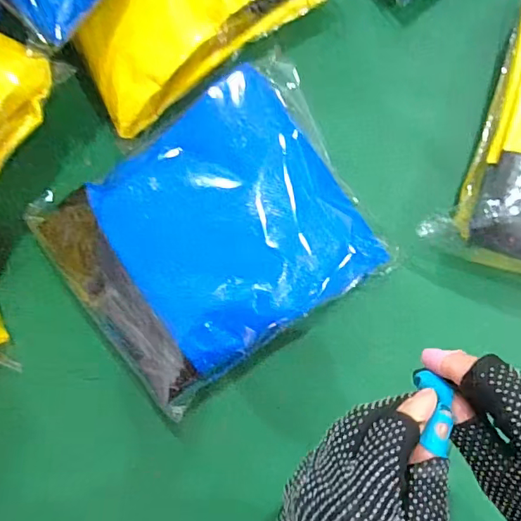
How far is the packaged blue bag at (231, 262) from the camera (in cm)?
44.1
